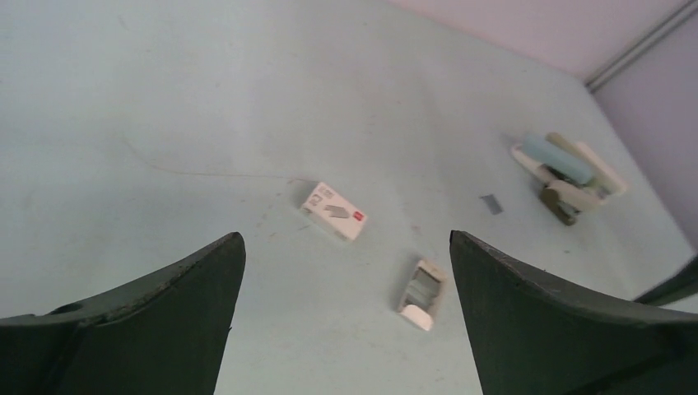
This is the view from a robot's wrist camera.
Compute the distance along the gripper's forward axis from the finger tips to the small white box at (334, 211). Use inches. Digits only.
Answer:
4.2
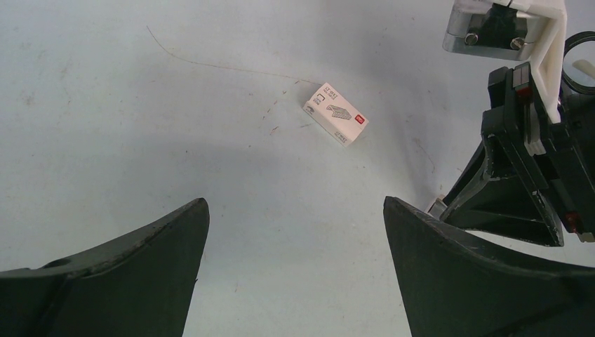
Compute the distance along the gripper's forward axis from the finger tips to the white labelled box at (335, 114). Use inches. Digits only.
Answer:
5.0
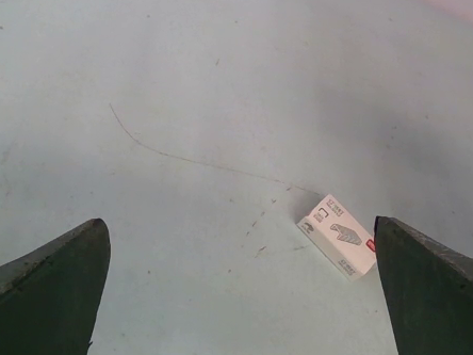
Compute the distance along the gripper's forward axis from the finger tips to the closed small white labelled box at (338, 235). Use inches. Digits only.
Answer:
3.3
